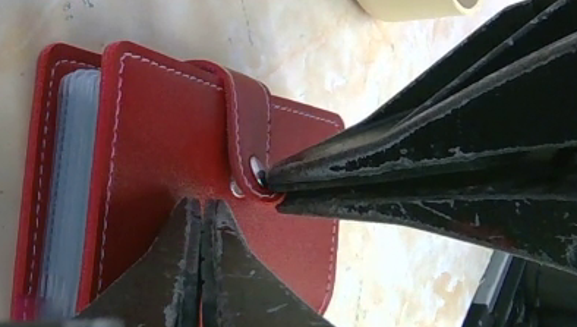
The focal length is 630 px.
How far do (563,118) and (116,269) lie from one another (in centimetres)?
8.7

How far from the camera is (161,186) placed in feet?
0.458

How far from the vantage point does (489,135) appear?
120mm

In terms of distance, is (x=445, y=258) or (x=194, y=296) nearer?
(x=194, y=296)

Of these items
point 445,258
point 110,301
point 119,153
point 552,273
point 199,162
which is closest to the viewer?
point 110,301

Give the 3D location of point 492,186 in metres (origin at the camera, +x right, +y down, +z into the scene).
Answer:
(0.037, 0.004, 0.125)

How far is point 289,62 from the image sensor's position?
235 millimetres

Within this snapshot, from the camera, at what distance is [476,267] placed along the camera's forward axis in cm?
43.5

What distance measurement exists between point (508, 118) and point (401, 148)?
0.024m

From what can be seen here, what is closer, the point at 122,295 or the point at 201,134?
the point at 122,295

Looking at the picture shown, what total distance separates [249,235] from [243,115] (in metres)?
0.033

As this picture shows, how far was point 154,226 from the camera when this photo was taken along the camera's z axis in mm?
138

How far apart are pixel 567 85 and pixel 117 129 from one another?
0.270 feet

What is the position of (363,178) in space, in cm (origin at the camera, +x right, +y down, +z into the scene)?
(1.6, 0.3, 14.4)

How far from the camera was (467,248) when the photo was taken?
0.419m

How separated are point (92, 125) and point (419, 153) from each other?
0.230 ft

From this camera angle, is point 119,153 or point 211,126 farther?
point 211,126

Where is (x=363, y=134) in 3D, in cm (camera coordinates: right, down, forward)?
(1.7, -0.7, 15.4)

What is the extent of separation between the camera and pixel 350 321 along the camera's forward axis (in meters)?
0.280

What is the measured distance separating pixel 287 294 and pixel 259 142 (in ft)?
0.276

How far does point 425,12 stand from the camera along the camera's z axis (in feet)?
0.890

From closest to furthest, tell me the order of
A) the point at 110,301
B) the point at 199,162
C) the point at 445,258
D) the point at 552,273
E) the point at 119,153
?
the point at 110,301 → the point at 119,153 → the point at 199,162 → the point at 445,258 → the point at 552,273

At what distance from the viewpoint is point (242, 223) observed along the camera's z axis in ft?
0.557
